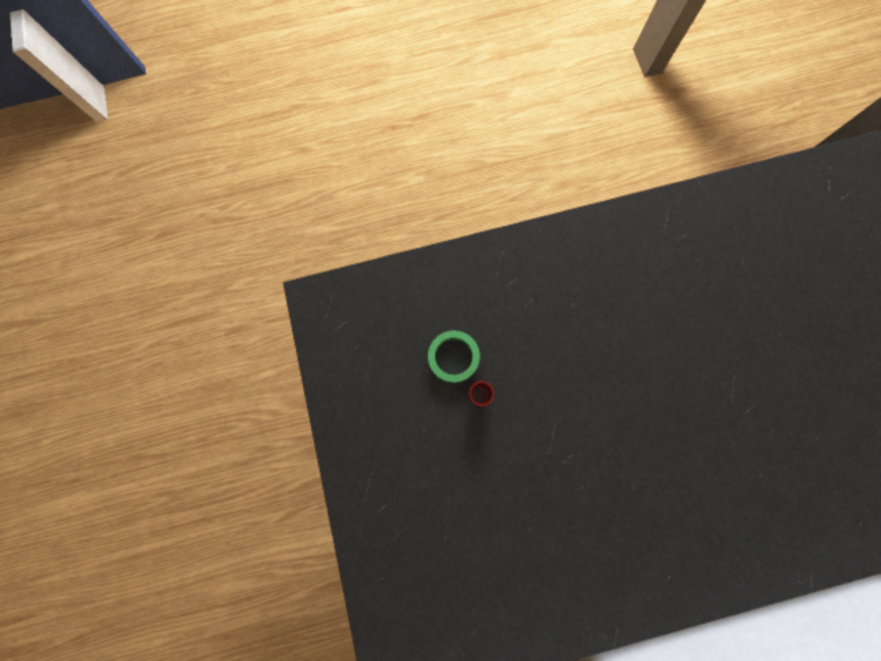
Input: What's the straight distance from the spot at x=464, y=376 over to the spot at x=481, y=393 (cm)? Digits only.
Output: 5.0
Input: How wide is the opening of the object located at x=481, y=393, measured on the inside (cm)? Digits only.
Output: 4.0
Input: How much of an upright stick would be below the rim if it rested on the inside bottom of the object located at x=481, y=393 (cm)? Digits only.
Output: 5.6
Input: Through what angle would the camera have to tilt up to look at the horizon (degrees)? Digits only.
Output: 79
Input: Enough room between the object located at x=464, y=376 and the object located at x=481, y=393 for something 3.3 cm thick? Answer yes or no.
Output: no
